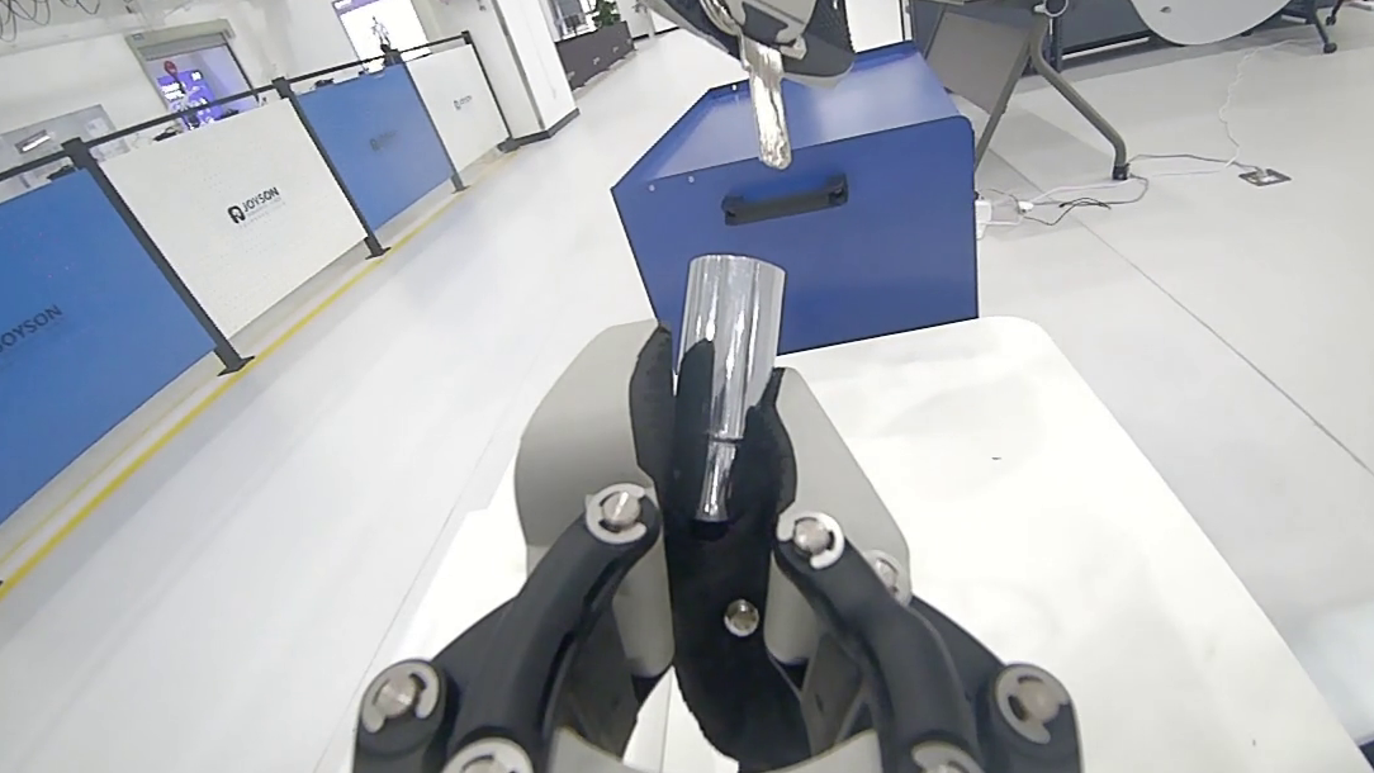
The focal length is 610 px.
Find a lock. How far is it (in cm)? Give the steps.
Position in the image: (721, 376)
Endpoints: (709, 521), (739, 257)
Size in the image = sqrt((739 - 709)^2 + (521 - 257)^2) = 266 px
Actual size: about 5.2 cm
Depth = focal length * actual size / size in the image = 610 * 5.2 / 266 = 11.9 cm
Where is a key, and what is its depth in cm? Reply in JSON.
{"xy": [770, 108], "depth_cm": 14.0}
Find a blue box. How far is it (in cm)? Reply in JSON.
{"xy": [809, 216], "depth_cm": 69.2}
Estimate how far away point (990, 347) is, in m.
0.64
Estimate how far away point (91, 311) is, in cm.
240.8
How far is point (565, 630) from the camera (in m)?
0.07
